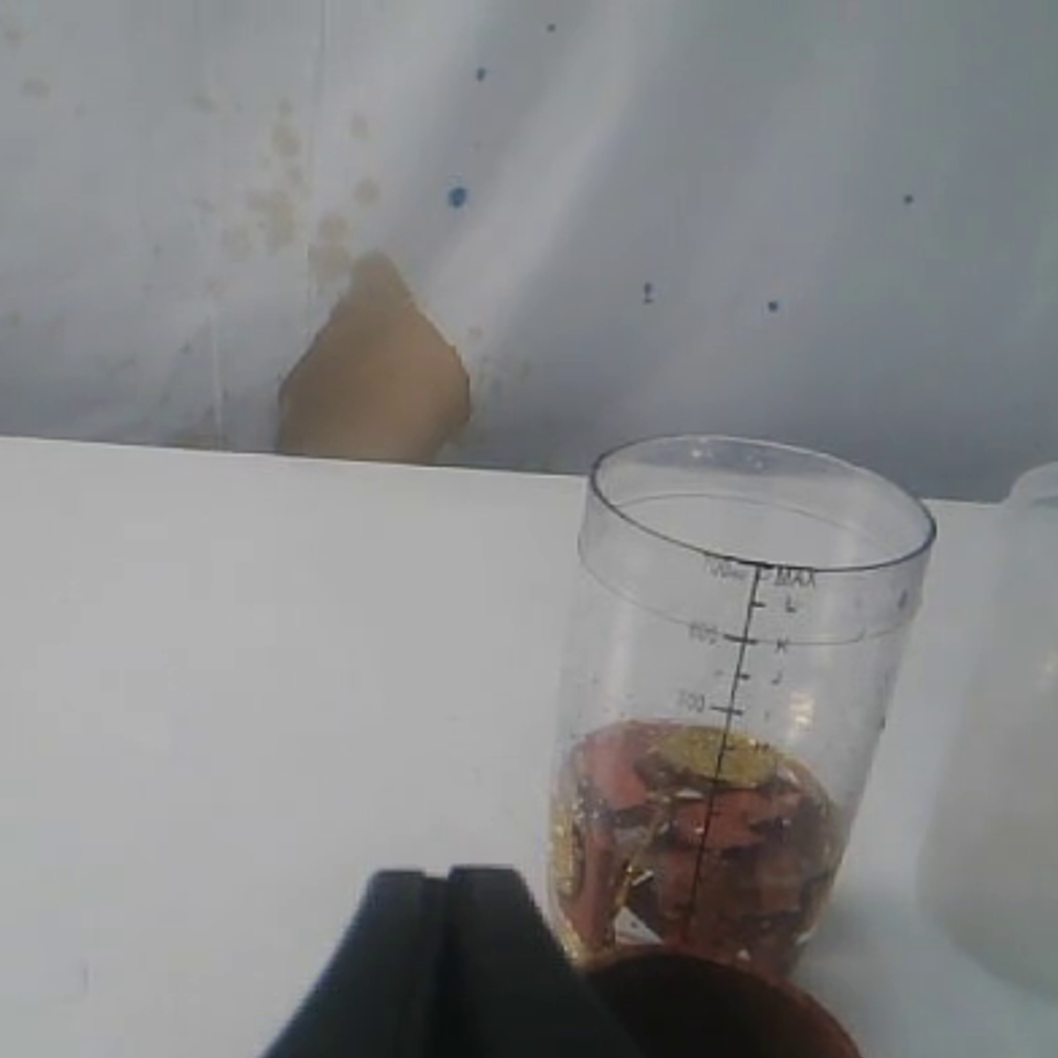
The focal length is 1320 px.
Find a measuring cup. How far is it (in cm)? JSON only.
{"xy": [754, 568], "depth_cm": 30.0}
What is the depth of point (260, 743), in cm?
48.0
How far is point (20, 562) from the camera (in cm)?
59.3
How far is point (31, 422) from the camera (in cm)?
77.3
